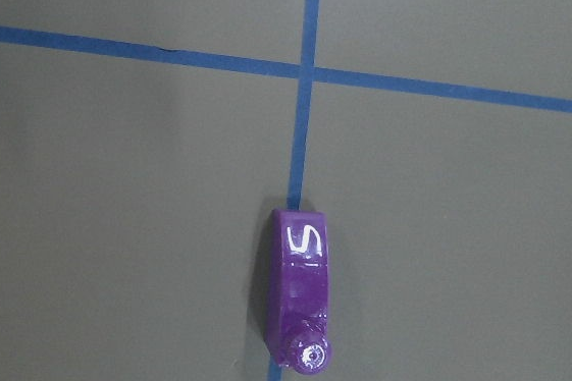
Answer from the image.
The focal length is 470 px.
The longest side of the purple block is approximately 9.7 centimetres.
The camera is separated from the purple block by 29.5 centimetres.
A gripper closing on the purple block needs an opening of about 3.8 centimetres.
